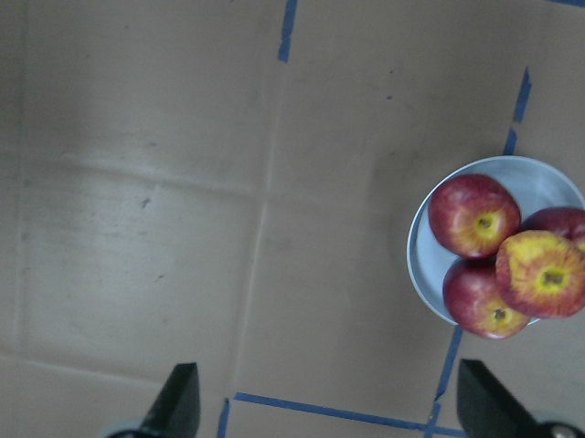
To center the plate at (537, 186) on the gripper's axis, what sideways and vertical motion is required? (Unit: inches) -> right 9.1 in, up 2.4 in
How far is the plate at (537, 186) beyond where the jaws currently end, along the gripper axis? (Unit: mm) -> 275 mm
